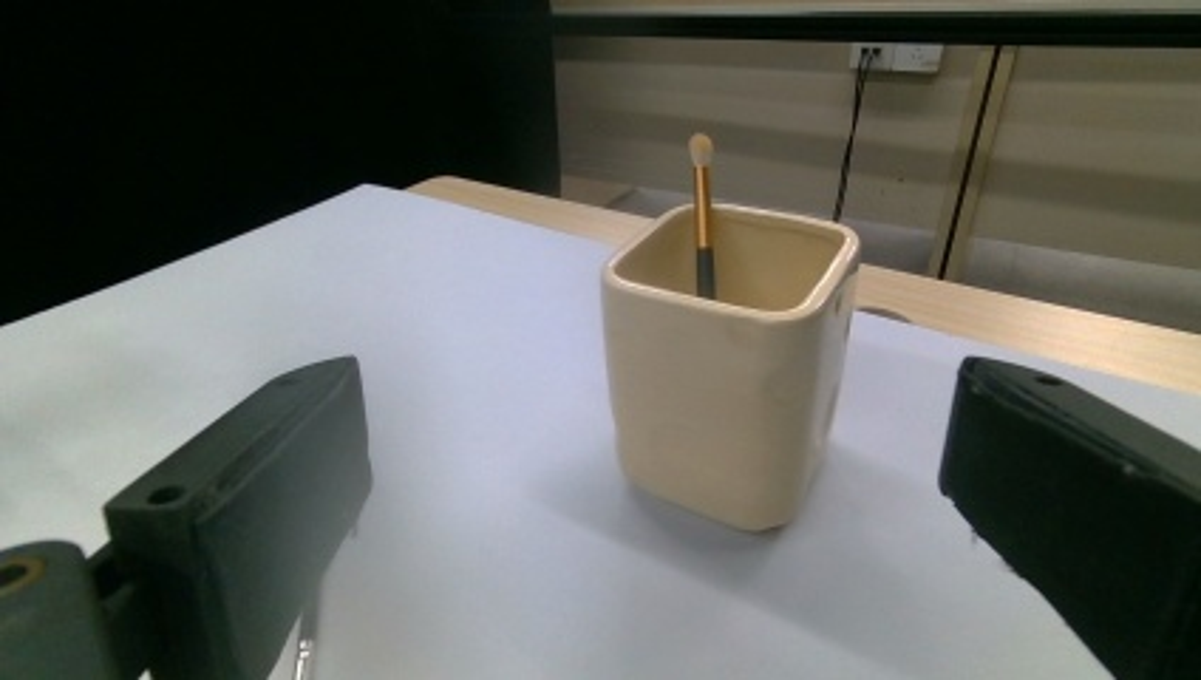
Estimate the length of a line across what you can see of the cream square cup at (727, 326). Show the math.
Physical size: about 12.8 cm
Edge pixels: (660, 495), (773, 213)
Size in pixels = sqrt((773 - 660)^2 + (495 - 213)^2) = 304 px
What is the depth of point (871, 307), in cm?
42.9
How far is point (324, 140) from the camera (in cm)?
103.0
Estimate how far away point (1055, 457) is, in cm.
7.2
